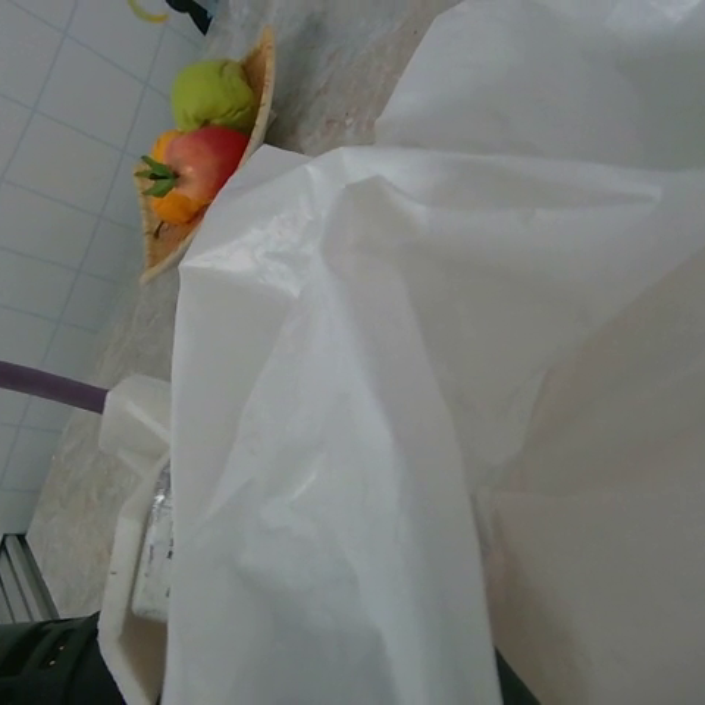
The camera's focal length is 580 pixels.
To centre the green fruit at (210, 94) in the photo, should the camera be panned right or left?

Left.

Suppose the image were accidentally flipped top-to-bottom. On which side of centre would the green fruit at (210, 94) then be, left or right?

Left.

